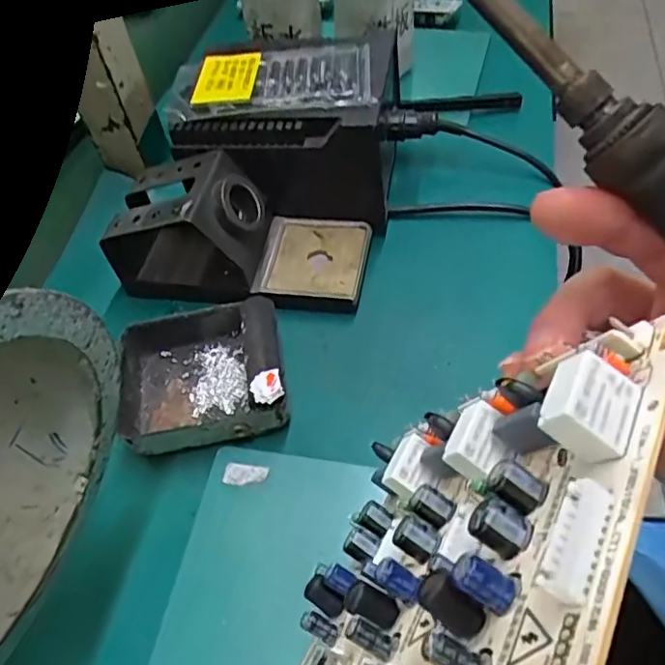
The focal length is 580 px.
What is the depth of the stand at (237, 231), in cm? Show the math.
Opposite edges: (110, 222), (371, 242)
True size: about 17.0 cm
Size in pixels = sqrt((371 - 110)^2 + (242 - 222)^2) = 262 px
Distance from the camera = focal length * true size / size in pixels = 580 * 17.0 / 262 = 37.6 cm
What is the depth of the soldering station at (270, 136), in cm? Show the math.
Opposite edges: (168, 103), (398, 101)
True size: about 16.4 cm
Size in pixels = sqrt((398 - 168)^2 + (103 - 101)^2) = 230 px
Distance from the camera = focal length * true size / size in pixels = 580 * 16.4 / 230 = 41.4 cm
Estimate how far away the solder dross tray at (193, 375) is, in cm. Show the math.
Opposite edges: (120, 392), (282, 360)
True size: about 9.4 cm
Size in pixels = sqrt((282 - 120)^2 + (392 - 360)^2) = 165 px
Distance from the camera = focal length * true size / size in pixels = 580 * 9.4 / 165 = 33.0 cm
